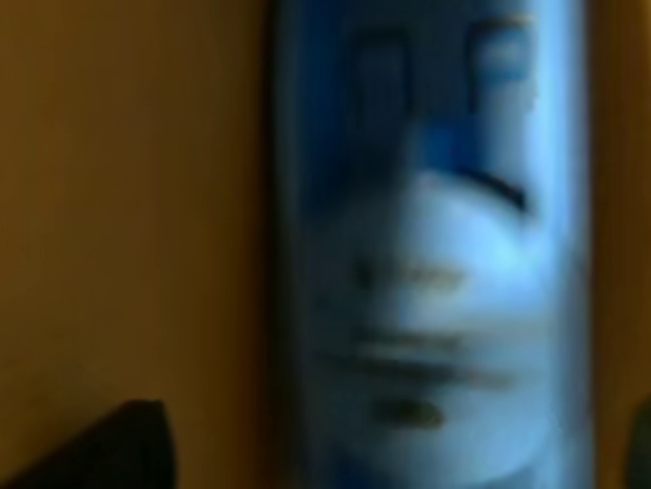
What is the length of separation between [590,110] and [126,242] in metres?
0.083

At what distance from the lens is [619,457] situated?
0.140 m

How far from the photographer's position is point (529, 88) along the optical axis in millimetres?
105

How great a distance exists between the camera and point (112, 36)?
0.094 m

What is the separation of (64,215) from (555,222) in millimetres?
69

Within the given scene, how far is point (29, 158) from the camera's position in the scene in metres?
0.086

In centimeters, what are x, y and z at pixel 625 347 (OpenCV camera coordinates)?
(5.8, 2.0, 13.5)

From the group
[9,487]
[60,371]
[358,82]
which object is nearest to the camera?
[9,487]

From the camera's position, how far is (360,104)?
117mm

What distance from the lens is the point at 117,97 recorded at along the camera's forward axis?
9.6 centimetres

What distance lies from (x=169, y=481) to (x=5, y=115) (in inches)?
2.07

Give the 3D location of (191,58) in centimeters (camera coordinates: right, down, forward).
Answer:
(-2.0, -2.8, 10.8)

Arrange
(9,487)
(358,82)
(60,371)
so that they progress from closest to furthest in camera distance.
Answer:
(9,487) < (60,371) < (358,82)

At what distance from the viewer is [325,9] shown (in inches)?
4.55

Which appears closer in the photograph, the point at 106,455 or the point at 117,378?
the point at 106,455

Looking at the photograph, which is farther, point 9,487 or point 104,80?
point 104,80

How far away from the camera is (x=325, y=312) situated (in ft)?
0.403

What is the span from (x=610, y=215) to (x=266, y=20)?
72 mm

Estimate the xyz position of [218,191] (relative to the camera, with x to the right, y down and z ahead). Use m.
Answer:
(-0.017, -0.009, 0.117)

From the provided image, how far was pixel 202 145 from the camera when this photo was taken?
113 mm

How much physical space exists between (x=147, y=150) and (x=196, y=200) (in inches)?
0.51
